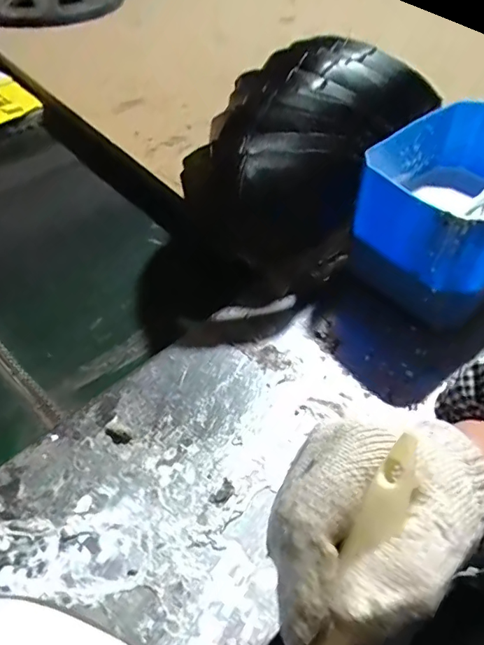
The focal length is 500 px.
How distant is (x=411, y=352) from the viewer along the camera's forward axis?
0.45 metres

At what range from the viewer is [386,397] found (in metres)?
0.42

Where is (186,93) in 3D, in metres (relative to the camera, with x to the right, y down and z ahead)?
(-0.080, -0.329, 0.721)

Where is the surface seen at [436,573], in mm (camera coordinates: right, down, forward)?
(67, 87, 173)

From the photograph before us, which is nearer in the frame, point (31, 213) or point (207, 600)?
point (207, 600)

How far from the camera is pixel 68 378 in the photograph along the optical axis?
45.1cm

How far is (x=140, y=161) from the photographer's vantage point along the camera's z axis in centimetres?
59.6

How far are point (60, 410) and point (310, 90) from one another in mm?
362

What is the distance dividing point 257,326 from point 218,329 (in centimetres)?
3.7

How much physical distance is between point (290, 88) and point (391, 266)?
0.609 ft

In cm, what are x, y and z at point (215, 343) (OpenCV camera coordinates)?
(-2.5, 1.9, 46.5)

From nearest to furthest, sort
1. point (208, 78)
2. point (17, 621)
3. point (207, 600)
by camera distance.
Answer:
point (17, 621) < point (207, 600) < point (208, 78)

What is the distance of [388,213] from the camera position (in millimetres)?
413

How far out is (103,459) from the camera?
37.7cm

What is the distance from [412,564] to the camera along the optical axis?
171 mm

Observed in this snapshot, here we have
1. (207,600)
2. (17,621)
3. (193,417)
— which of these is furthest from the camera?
(193,417)

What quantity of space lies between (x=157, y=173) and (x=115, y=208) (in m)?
0.07

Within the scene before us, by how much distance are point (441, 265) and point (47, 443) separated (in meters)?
0.34

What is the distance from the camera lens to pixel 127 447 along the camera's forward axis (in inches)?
15.11

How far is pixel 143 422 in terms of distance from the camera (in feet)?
1.30

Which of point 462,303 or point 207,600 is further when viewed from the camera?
point 462,303

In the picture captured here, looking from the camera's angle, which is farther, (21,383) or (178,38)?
(178,38)
